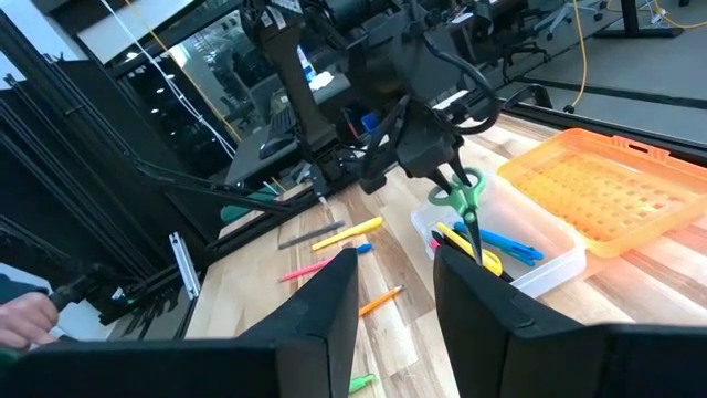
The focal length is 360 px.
What distance is the spot at (314, 83) from the camera at? Roughly is fine.
Answer:
50 inches from the camera.
Camera-to-spot at (431, 252) range? Roughly is fine.
Answer:
It's about 19 inches away.
whether the spot at (398, 374) is farther from the viewer than the spot at (399, 275)
Answer:
No.
What is the depth value of the spot at (403, 140)? Roughly is fine.
Answer:
Roughly 14 inches.
Compare the spot at (675, 79) with the spot at (458, 75): which one is closer to the camera?
Answer:
The spot at (458, 75) is nearer.
How far does the spot at (675, 79) sit from the spot at (403, 140)? Roughly is fine.
Answer:
They're about 101 inches apart.
